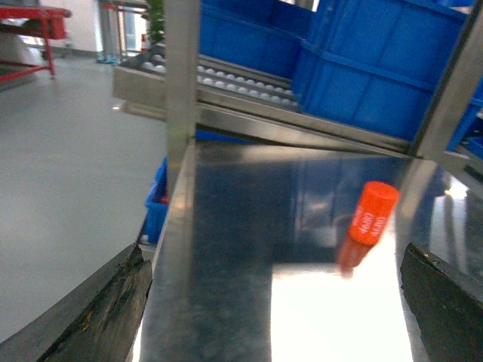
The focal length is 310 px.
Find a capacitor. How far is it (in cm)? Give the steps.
Position in the image: (373, 213)
Edge pixels: (362, 243), (384, 182)
Apparent size = √((384 - 362)² + (243 - 182)²) = 65 px
Actual size ≈ 9.3 cm
Depth = focal length × actual size / apparent size = 310 × 9.3 / 65 = 44.4 cm
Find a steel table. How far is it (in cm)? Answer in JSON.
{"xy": [227, 227], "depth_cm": 44.4}
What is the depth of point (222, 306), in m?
0.321
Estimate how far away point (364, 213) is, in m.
0.425
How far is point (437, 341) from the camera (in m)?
0.084
